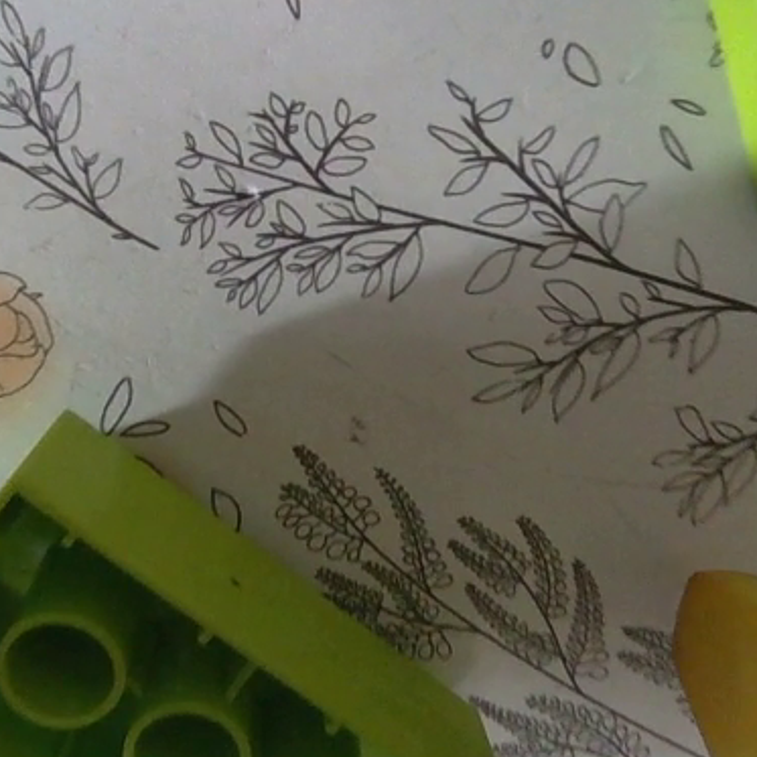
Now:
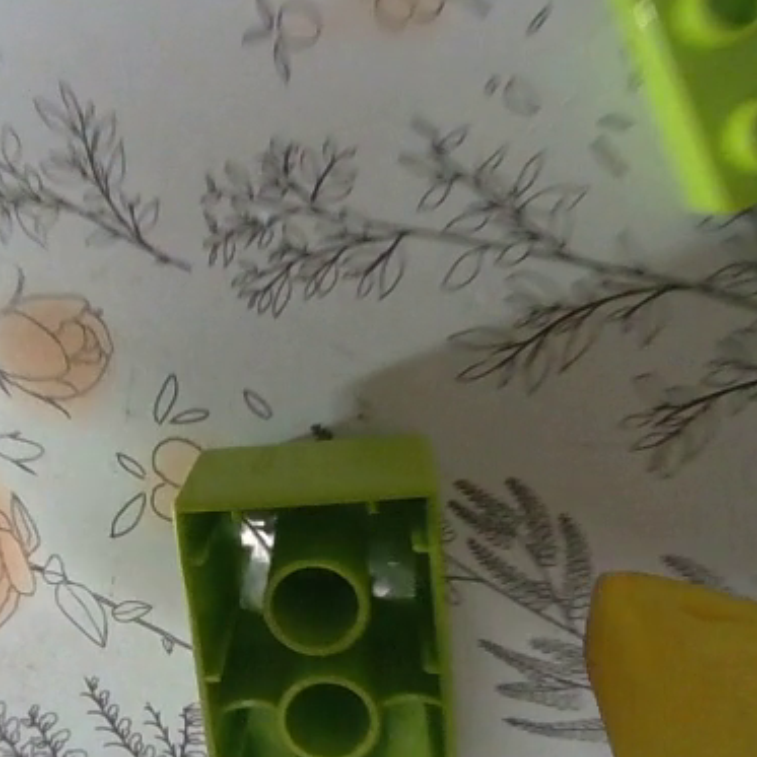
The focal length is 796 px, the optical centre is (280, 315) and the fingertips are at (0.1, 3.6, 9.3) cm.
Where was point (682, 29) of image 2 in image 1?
out of view
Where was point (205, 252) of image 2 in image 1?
[178, 229]
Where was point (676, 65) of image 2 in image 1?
out of view
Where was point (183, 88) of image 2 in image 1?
[163, 18]
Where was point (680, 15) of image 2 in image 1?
out of view
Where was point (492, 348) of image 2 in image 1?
[516, 365]
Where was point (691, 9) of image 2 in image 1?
out of view
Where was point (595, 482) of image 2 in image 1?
[617, 525]
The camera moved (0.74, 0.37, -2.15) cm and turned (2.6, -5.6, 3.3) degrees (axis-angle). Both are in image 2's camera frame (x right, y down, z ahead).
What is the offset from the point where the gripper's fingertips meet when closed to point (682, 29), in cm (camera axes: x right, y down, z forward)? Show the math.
Match in image 1: out of view, so can't triangulate
Depth ~ 9.1 cm
Right of the camera = (x - centre x) * depth / focal length = (682 - 280) * 9.1 / 796 = 4.6 cm
Down from the camera = (y - centre y) * depth / focal length = (29 - 315) * 9.1 / 796 = -3.3 cm
Offset = (right, down, depth) - fingertips = (4.6, -3.3, 9.1) - (0.1, 3.6, 9.3) = (4.5, -6.9, -0.2) cm
Is that point where the fingertips would close? no
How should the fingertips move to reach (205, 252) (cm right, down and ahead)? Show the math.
Match in image 1: (178, 229)
Lens distortion: small
With the camera's turn undone = (178, 229) rotated by (-2.6, 5.6, -3.3) degrees = (253, 270)
Disparity in x = 253 - 205 = 48 px
Pixels from centre = 253 - 280 = -27 px
Depth = (focal length * move right - pixels from centre * move ahead) / disparity = (796 * 0.74 - (-27) * (-2.15)) / 48 = (589.04 - 58.05) / 48 = 530.99 / 48 = 11.1 cm
Right of the camera = (x - centre x) * depth / focal length = (205 - 280) * 11.1 / 796 = -1.0 cm
Down from the camera = (y - centre y) * depth / focal length = (252 - 315) * 11.1 / 796 = -0.9 cm
Offset = (right, down, depth) - fingertips = (-1.0, -0.9, 11.1) - (0.1, 3.6, 9.3) = (-1.1, -4.5, 1.8) cm
Is that point where the fingertips would close? no
